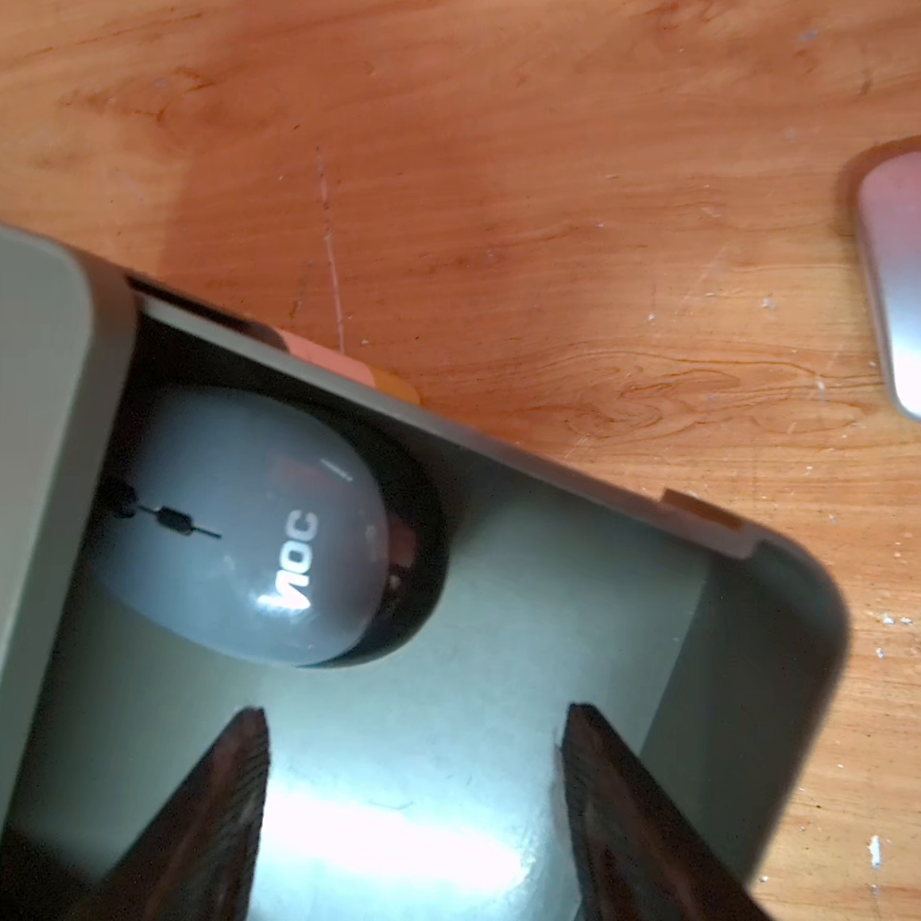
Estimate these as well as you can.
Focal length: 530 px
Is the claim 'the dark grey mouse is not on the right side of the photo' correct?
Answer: yes
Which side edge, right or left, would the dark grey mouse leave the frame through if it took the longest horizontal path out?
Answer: right
